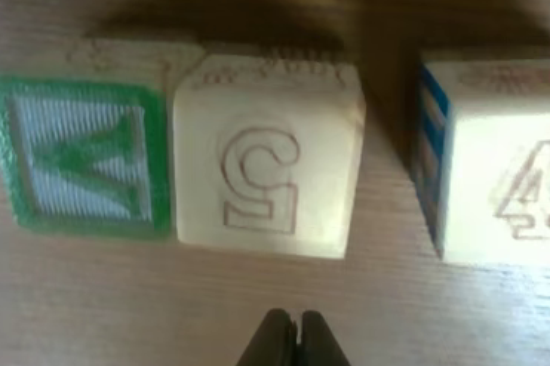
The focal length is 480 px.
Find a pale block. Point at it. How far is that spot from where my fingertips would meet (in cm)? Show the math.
Where the fingertips would meet: at (291, 334), depth ≈ 9.5 cm
Pale block: at (535, 128), depth ≈ 7.4 cm
Forward = object depth - fingertip depth = 7.4 - 9.5 = -2.1 cm
Right of the fingertips ≈ 3.8 cm
Down from the fingertips ≈ -3.9 cm
Straight-line distance = sqrt(forward^2 + right^2 + down^2) = sqrt((-2.1)^2 + 3.8^2 + (-3.9)^2) = 5.8 cm
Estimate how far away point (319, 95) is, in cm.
7.5
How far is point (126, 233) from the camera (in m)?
0.09
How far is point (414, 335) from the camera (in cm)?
13.2
